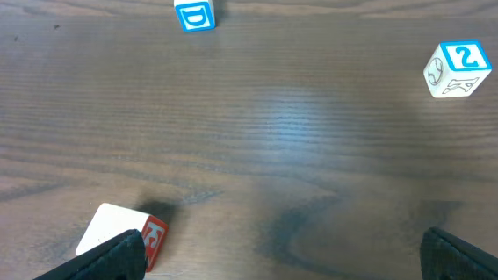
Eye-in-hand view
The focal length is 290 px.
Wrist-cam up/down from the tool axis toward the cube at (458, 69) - Up.
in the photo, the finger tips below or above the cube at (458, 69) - Below.
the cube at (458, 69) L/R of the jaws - Right.
